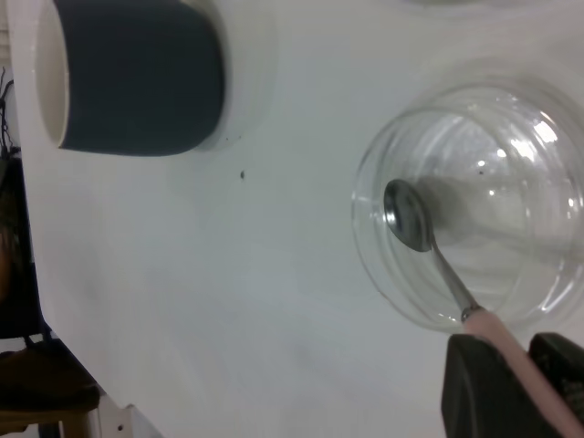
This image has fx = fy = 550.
Distance from camera: which is greater, pixel x=331, y=48 or pixel x=145, y=417?
A) pixel x=331, y=48 B) pixel x=145, y=417
Answer:
B
Tell me: pixel x=432, y=36 or pixel x=280, y=17, which is nearer the camera?
A) pixel x=280, y=17 B) pixel x=432, y=36
Answer:
B
is pixel x=248, y=50 closer than 5 in to the camera
A) No B) Yes
Answer:
A
Q: distance between pixel x=145, y=417 and pixel x=331, y=48?
A) 11.3 in B) 17.1 in C) 7.5 in
Answer:
B
Can you tell how far pixel x=88, y=311 is from the camera?
A) 26.5 in B) 14.1 in C) 4.0 in D) 7.5 in
Answer:
A
How far is pixel x=549, y=279 from where the picture was taken?
A) 20.4 in B) 11.9 in C) 6.9 in
Answer:
C
